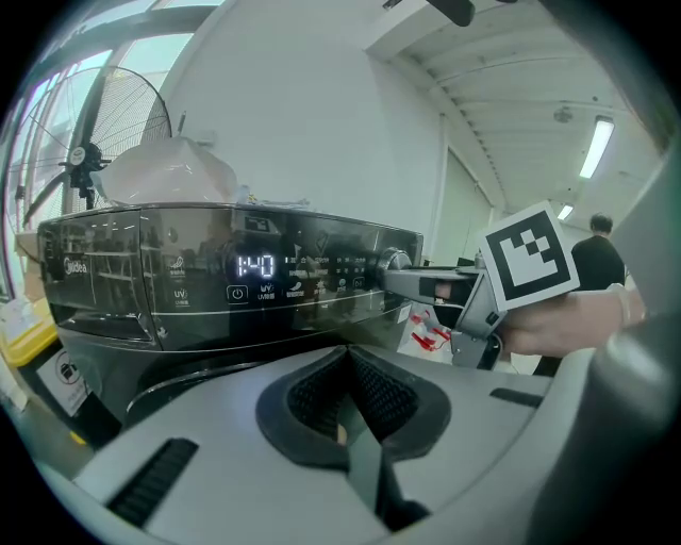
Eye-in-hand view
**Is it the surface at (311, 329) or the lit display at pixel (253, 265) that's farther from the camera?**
The surface at (311, 329).

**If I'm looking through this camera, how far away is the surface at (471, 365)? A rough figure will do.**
~12 centimetres.

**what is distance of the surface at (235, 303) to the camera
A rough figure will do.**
~13 centimetres.

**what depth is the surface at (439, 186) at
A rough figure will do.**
~148 centimetres.

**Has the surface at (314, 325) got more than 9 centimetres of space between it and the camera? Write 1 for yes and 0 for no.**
1

